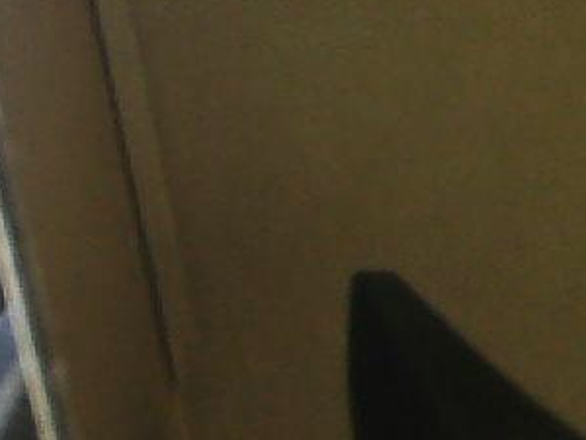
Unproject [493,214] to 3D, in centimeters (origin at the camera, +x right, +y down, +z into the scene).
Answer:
(2.8, -0.1, 14.2)

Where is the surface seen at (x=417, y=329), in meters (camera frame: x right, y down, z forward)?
(0.013, 0.011, 0.103)

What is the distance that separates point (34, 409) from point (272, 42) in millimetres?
58

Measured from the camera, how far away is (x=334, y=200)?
5.31 inches

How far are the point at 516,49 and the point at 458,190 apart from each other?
0.02 meters

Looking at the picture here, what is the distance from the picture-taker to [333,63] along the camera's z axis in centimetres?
12.9

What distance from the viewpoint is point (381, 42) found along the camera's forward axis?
0.427 ft

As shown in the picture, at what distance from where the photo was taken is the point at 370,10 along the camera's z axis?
0.422 ft

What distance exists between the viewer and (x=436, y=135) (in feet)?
0.45

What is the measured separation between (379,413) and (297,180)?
36 mm

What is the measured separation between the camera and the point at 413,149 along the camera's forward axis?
13.6 centimetres

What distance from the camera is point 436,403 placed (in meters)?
0.09

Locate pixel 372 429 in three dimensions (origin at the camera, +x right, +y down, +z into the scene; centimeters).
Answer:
(0.8, 2.3, 11.1)

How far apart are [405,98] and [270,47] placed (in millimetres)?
20

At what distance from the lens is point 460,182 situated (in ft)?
0.46

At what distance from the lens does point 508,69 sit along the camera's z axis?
0.447 feet
